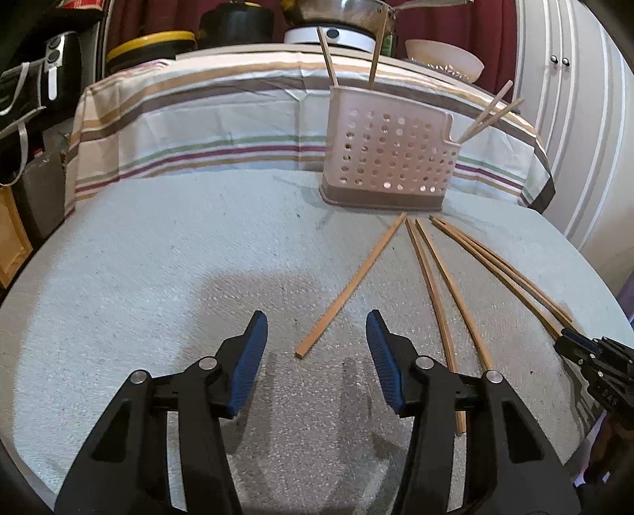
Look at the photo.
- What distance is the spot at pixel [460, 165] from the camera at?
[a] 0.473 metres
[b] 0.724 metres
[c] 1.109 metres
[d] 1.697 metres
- a
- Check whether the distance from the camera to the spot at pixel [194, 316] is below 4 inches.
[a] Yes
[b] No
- b
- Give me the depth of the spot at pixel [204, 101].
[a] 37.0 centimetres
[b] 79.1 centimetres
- a
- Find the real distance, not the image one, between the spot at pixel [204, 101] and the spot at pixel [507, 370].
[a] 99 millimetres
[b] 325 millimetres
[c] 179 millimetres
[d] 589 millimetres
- d
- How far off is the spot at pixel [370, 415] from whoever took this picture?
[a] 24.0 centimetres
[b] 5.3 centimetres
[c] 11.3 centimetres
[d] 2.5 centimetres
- c
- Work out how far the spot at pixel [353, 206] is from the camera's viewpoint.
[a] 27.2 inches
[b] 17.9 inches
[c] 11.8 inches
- c
